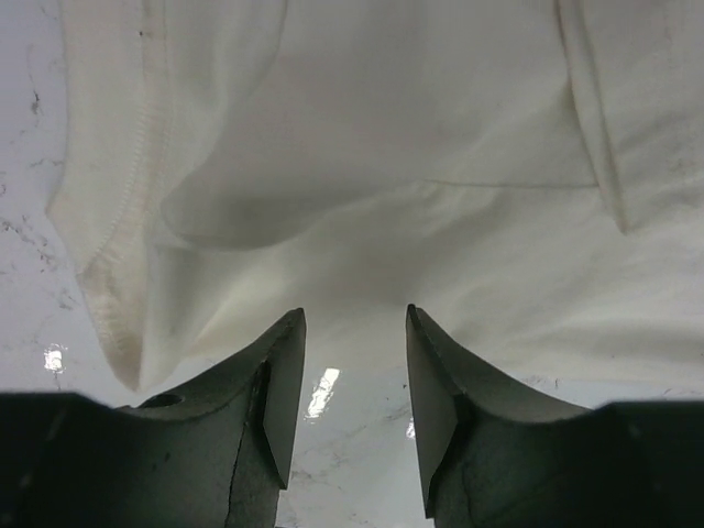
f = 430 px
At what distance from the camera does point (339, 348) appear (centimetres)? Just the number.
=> 19.6
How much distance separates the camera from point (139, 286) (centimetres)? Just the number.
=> 16.9
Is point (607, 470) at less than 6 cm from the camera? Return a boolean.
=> True
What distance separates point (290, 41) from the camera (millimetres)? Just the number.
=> 126
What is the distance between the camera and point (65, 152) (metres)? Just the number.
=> 0.142
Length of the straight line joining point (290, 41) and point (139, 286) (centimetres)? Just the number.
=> 10.9
